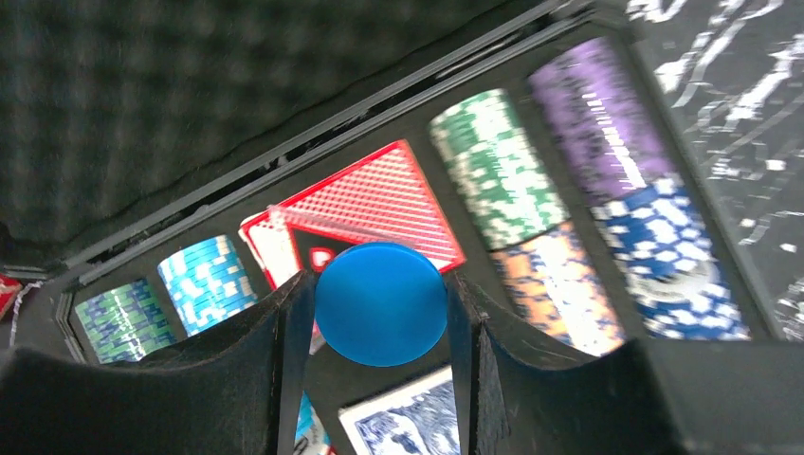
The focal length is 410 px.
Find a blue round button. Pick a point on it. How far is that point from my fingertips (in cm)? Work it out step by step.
Where the fingertips would meet: pixel (381, 280), depth ≈ 14.9 cm
Blue round button: pixel (380, 291), depth ≈ 14.7 cm
Forward = object depth - fingertip depth = 14.7 - 14.9 = -0.2 cm
Right of the fingertips ≈ 0.0 cm
Down from the fingertips ≈ 0.4 cm
Total distance = √(forward² + right² + down²) = √((-0.2)² + 0.0² + 0.4²) = 0.4 cm
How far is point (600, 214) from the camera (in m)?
0.189
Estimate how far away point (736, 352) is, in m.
0.033
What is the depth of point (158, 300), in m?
0.215
